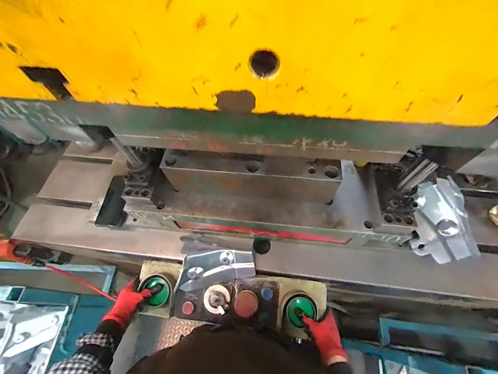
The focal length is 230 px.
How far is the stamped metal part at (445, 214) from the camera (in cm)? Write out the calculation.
Opposite edges: (425, 182), (448, 262)
Physical span ≈ 20.1 cm
Apparent span = sqrt((448 - 425)^2 + (262 - 182)^2) = 83 px
Distance = focal length * physical span / apparent span = 230 * 20.1 / 83 = 55.7 cm
